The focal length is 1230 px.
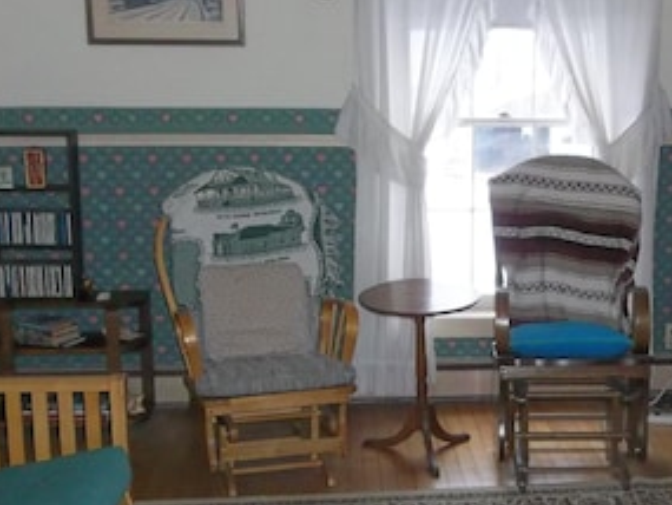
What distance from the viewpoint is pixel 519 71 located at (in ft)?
18.5

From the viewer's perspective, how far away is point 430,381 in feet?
18.8

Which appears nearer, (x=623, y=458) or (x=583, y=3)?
(x=623, y=458)

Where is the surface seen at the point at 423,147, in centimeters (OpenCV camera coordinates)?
(39, -47, 553)

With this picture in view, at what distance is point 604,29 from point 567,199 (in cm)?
90

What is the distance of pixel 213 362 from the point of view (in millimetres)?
4872

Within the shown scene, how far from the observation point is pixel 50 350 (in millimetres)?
5404

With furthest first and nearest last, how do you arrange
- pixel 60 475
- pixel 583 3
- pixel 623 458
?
1. pixel 583 3
2. pixel 623 458
3. pixel 60 475

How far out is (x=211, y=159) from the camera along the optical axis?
562 cm

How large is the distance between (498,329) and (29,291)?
2.08 m

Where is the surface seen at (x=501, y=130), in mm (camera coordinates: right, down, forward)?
(767, -563, 5709)

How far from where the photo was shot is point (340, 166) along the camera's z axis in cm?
563

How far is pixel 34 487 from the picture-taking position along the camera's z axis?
11.2 feet

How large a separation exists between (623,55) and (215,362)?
89.9 inches

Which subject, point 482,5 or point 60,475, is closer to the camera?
point 60,475

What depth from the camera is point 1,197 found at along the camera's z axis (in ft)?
18.2

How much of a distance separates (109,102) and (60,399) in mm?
2114

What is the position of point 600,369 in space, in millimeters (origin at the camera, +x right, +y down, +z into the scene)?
(1005, 444, 4615)

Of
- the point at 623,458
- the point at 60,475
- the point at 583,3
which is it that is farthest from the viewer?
the point at 583,3

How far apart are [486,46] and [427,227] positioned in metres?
0.86

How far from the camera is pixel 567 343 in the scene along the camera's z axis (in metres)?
4.66

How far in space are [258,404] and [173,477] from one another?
509 mm
